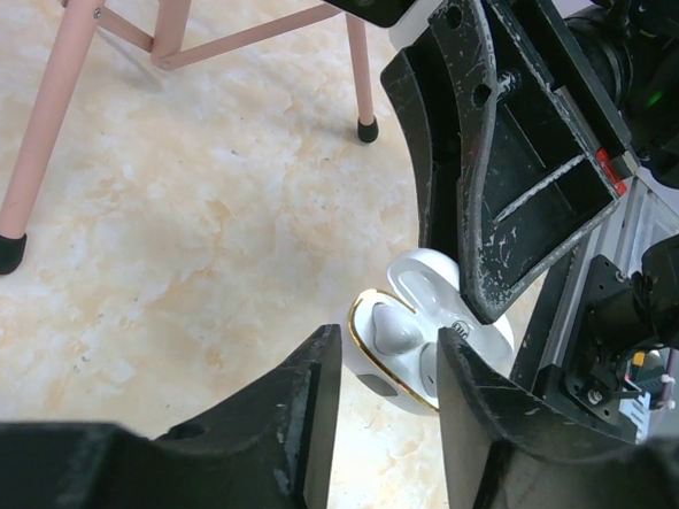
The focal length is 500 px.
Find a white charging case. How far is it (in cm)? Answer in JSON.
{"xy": [392, 324], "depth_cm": 15.7}
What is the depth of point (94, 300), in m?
0.304
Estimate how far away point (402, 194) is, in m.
0.474
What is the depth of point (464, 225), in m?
0.163
